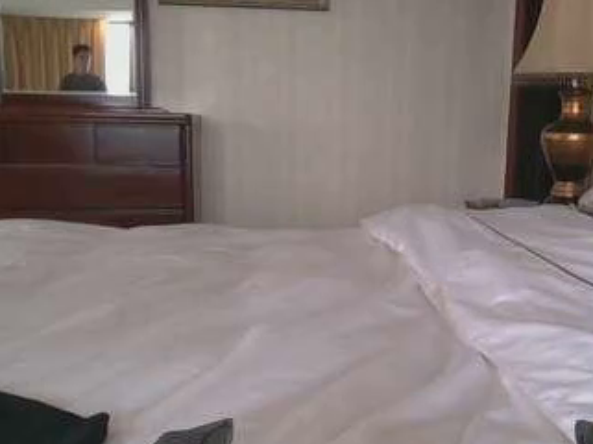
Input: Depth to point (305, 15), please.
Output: 3.59 m
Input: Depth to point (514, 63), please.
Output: 3.66 m
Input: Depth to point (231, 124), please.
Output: 3.64 m
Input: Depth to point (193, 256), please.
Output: 1.27 m
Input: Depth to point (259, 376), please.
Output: 0.69 m
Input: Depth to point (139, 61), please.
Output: 3.53 m
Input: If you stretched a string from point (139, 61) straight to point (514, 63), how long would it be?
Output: 1.85 m
